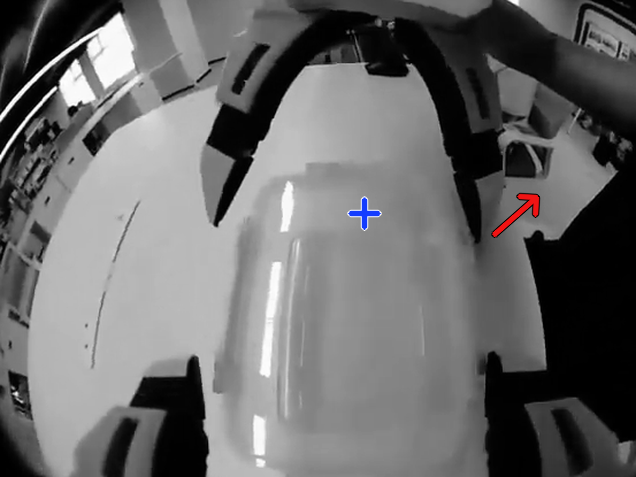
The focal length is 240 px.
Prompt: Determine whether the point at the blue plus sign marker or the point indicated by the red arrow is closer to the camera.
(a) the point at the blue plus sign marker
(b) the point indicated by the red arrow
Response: (a)

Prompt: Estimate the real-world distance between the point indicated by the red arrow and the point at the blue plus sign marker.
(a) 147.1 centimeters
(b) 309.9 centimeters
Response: (a)

